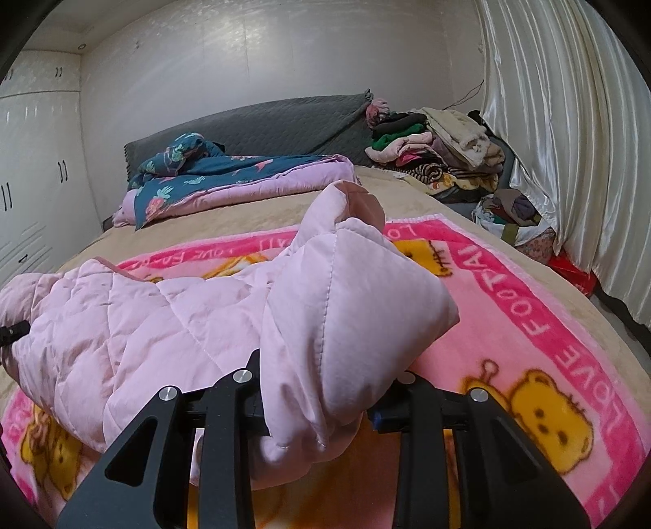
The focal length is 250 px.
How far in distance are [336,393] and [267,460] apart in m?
0.034

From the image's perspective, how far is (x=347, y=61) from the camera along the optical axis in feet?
5.284

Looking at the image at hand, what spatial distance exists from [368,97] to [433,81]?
0.778 meters

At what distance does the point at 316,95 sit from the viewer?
5.701 ft

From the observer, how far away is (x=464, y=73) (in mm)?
1438

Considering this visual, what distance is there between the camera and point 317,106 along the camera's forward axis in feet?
5.459

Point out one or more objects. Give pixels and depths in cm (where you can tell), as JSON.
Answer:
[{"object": "pink bear blanket", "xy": [509, 293], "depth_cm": 32.9}, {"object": "pale pink quilted jacket", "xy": [171, 326]}]

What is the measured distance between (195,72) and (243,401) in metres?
2.505

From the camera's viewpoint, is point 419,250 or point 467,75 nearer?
point 419,250

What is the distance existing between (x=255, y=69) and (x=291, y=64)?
1.018 ft

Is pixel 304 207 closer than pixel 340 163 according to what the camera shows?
Yes

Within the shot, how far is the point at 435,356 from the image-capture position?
0.254 meters

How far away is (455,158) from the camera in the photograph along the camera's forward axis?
4.327ft

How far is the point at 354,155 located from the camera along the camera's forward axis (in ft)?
5.860

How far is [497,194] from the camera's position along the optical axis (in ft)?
4.038

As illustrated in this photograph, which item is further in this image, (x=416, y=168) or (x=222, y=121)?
(x=222, y=121)

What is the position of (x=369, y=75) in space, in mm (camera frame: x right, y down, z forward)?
(388, -1663, 1681)

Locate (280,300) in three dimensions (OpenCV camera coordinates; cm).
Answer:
(-1.5, 1.1, 8.4)
